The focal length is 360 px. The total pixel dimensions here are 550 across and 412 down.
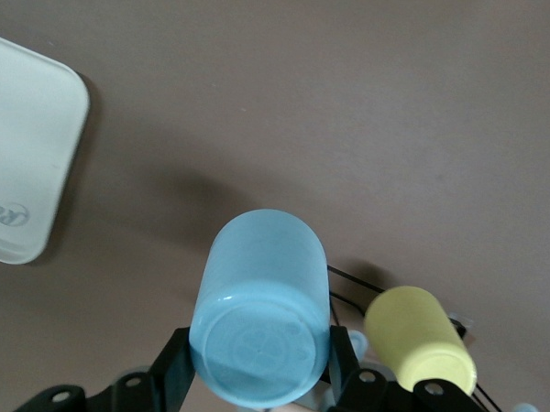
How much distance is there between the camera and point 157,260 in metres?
0.401

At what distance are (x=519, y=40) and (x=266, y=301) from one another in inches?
15.76

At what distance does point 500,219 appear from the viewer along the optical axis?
15.60 inches

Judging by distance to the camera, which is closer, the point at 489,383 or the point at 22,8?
the point at 22,8

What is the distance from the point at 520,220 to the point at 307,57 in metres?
0.302

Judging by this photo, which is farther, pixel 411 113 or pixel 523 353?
pixel 523 353

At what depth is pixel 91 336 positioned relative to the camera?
416mm

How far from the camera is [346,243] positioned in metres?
0.399

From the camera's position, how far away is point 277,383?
0.144 meters

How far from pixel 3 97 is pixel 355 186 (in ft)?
1.229

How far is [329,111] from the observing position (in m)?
0.373

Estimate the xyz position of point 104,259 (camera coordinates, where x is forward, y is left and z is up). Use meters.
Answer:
(0.400, 0.190, -0.060)

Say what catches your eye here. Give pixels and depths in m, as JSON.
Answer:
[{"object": "light blue cup", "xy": [258, 310], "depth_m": 0.140}]

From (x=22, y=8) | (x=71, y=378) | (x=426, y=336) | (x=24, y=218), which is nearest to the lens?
(x=426, y=336)

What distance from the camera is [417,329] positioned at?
11.09 inches

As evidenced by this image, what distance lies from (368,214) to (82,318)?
0.347m

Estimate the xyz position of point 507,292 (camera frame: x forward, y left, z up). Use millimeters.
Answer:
(412, -277, -103)

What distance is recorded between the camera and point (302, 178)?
386 millimetres
